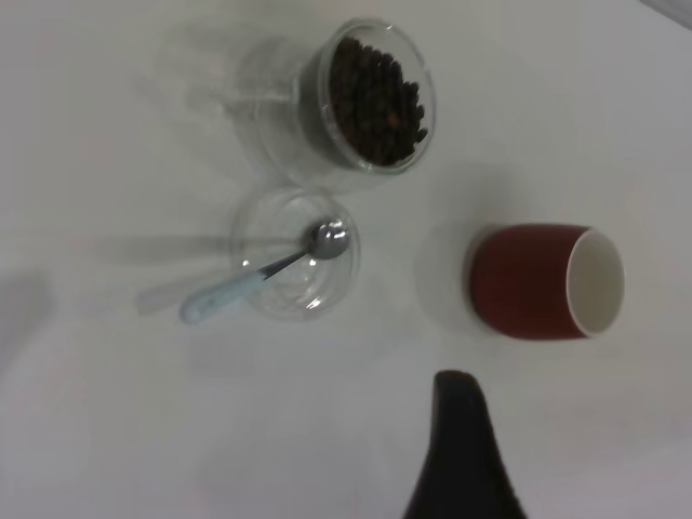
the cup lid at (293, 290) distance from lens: 41.9 cm
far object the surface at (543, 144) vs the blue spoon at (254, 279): the surface at (543, 144)
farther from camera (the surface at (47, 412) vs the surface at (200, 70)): the surface at (200, 70)
